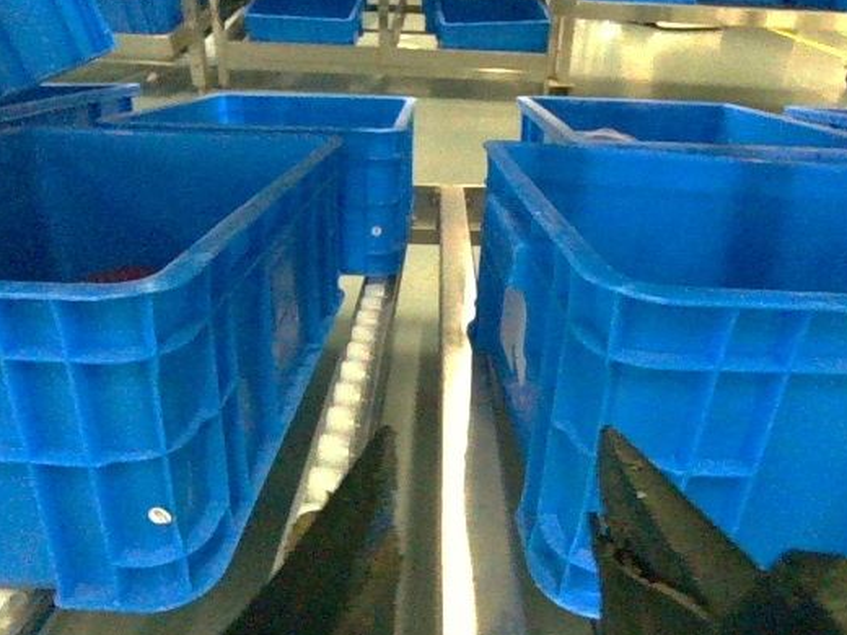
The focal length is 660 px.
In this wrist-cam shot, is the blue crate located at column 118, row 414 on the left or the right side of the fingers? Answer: left
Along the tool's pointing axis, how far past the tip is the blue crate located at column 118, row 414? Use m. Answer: about 0.131 m
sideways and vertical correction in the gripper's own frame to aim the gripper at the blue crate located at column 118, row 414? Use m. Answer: left 0.138 m and down 0.102 m
